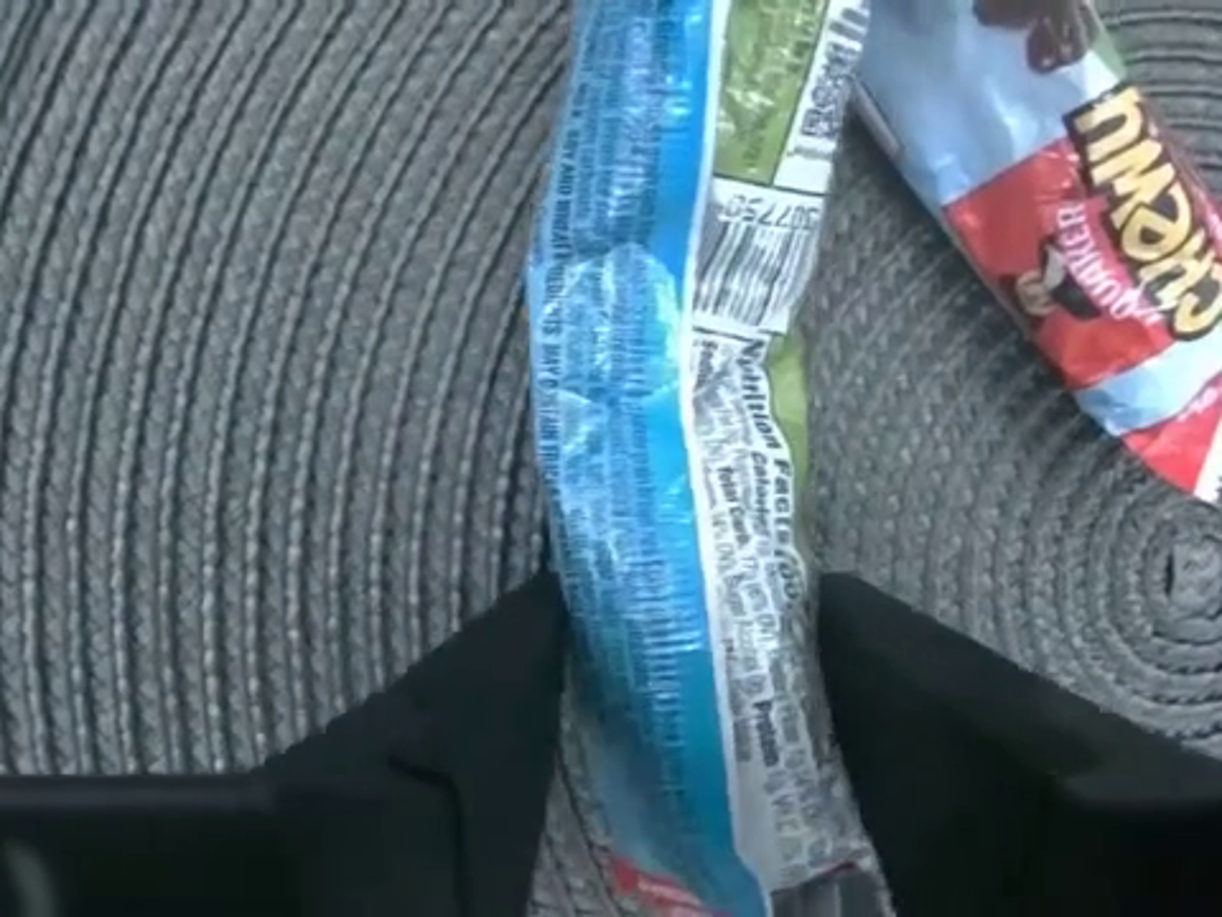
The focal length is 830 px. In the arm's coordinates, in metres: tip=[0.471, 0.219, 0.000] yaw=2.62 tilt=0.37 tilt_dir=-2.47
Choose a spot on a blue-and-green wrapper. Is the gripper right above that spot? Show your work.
Blue-and-green wrapper: at (678, 383)
Where the gripper would land: (694, 601)
Gap right in the picture ≈ -0.007 m
Gap up in the picture ≈ 0.027 m
Picture right, in the arm's axes = (cos(yaw), sin(yaw)) = (cos(2.62), sin(2.62)) = (-0.867, 0.498)
Picture up, in the arm's axes = (-sin(yaw), cos(yaw)) = (-0.498, -0.867)
Move = gap right × picture right + gap up × picture up = -0.007 × (-0.867, 0.498) + 0.027 × (-0.498, -0.867) = (-0.007, -0.027) m
Goal = tip + move = (0.471, 0.219) + (-0.007, -0.027) = (0.464, 0.192) m
Distance to move = √((-0.007)² + (-0.027)²) = 0.028 m
Lined up (within 0.02 m)? 0.028 ≥ 0.02, so no
